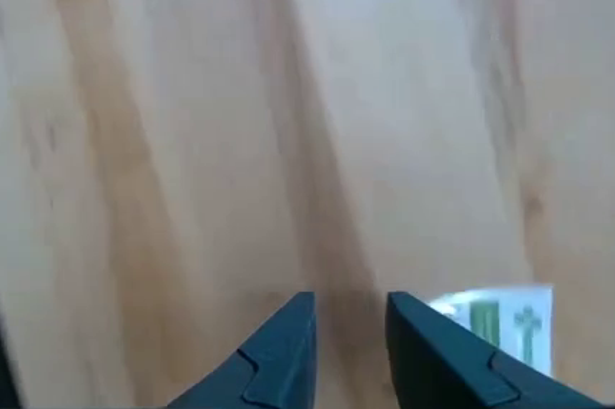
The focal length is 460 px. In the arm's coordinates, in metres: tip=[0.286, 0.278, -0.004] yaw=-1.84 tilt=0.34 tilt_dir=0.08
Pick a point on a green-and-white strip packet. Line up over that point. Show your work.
Green-and-white strip packet: pixel (509, 323)
Going straight down, the gripper lands at: (355, 304)
Error right in the image: about 0.036 m
Error up in the image: about -0.004 m
Image right, in the arm's axes = (cos(yaw), sin(yaw)) = (cos(-1.84), sin(-1.84)) = (-0.266, -0.964)
Image up, in the arm's axes = (-sin(yaw), cos(yaw)) = (0.964, -0.266)
Move = error right * image right + error up * image up = 0.036 * (-0.266, -0.964) + (-0.004) * (0.964, -0.266) = (-0.013, -0.034) m
New position = tip + move = (0.286, 0.278) + (-0.013, -0.034) = (0.273, 0.244) m
Length of the move = sqrt((-0.013)^2 + (-0.034)^2) = 0.036 m
Lined up before moving (within 0.02 m)? 0.036 >= 0.02, so no
